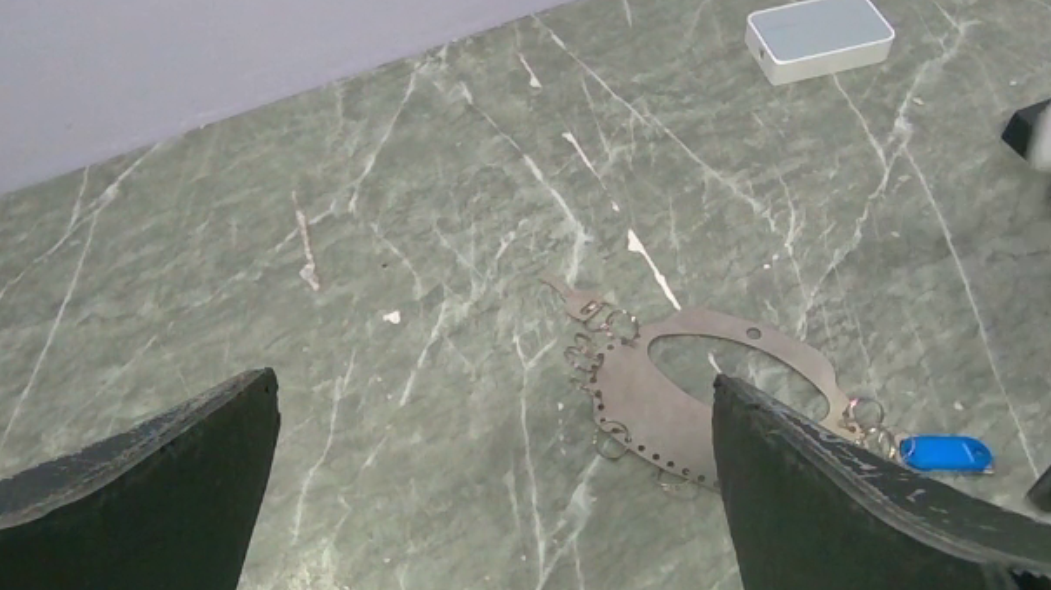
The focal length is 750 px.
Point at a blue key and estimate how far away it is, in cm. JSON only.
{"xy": [957, 455], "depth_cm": 42.0}
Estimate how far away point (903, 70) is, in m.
0.60
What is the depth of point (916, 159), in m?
0.55
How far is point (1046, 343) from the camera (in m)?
0.46
